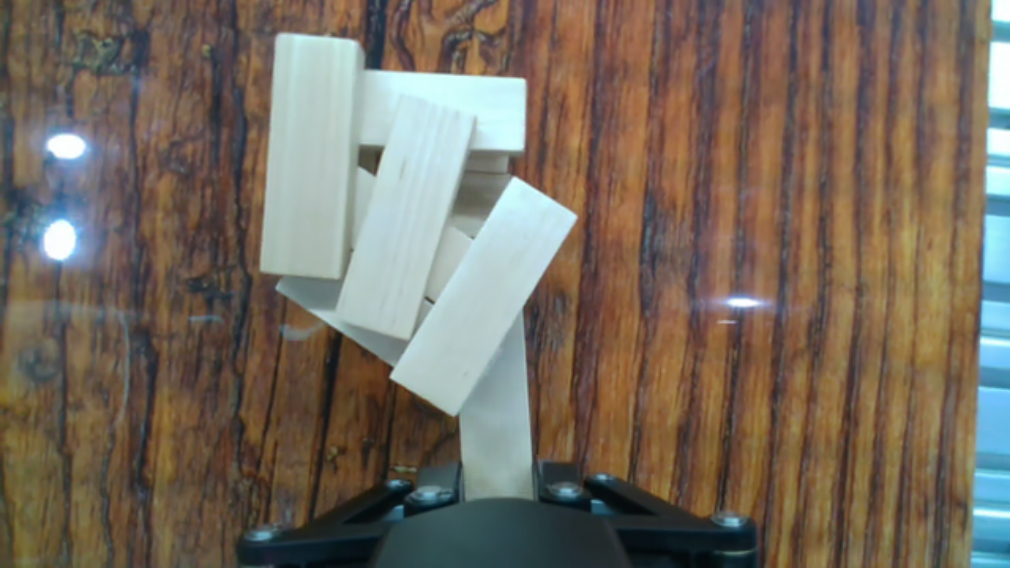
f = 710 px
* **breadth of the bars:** 1.0 in
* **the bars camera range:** 8.9 in
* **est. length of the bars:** 3.0 in
